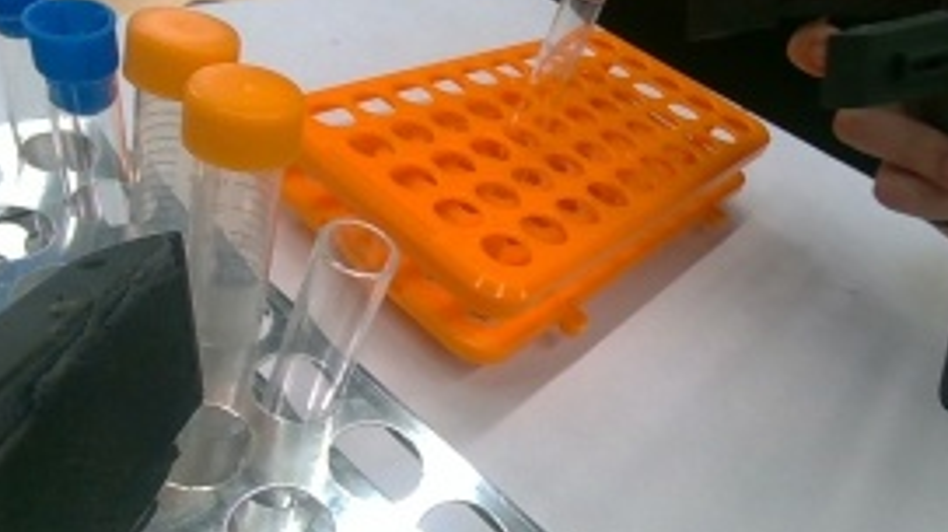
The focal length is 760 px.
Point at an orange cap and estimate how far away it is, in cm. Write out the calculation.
Pixel: (176, 40)
Edge pixels: (127, 54), (239, 54)
Size in the image = 239 - 127 = 112 px
Physical size ~ 2.0 cm
Distance from the camera = focal length * physical size / size in the image = 760 * 2.0 / 112 = 13.6 cm
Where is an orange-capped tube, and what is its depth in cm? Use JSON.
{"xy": [239, 103], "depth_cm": 12.9}
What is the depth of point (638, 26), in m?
1.219
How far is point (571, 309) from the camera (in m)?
0.290
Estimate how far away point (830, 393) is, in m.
0.326
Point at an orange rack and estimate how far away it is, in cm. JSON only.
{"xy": [529, 190], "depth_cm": 28.9}
